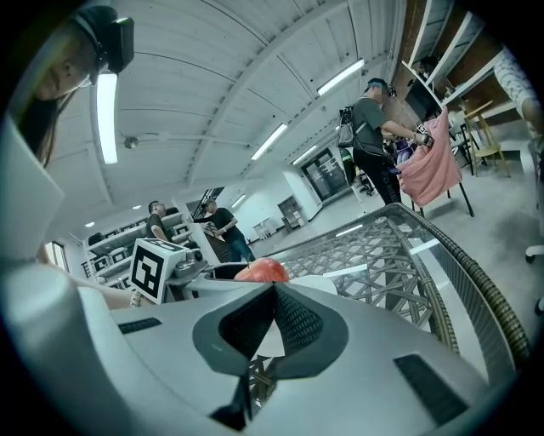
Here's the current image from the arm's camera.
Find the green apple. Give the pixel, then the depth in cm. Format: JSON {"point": null, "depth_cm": null}
